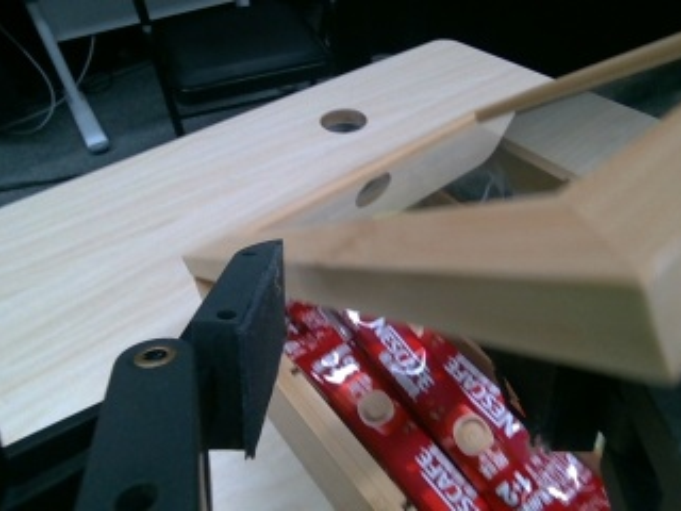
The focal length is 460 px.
> If you measured straight from the spot at (594, 422) to the spot at (316, 171) with a ruler, what would you get?
Straight line: 376 millimeters.
> Is the spot at (379, 113) in excess of 300 millimeters from the lens? True or false?
True.
> Does the gap between the lens and the spot at (218, 75) exceed 1500 millimeters? True or false?
False.
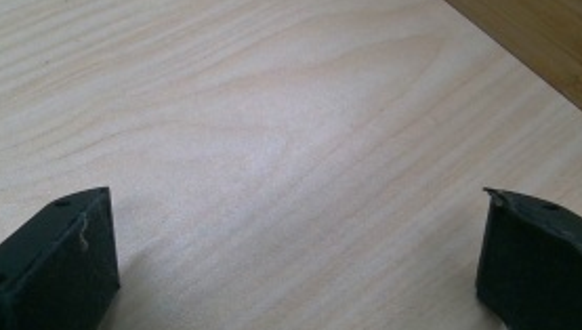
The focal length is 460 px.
> If you measured straight from the spot at (391, 87) to the spot at (282, 112) with a ruler, what would you get?
Straight line: 32 millimeters.
> Is the spot at (574, 238) in excess of 170 millimeters from the lens? True or false?
False.
> Does the gap between the lens and the spot at (93, 80) exceed 200 millimeters? True or false?
False.
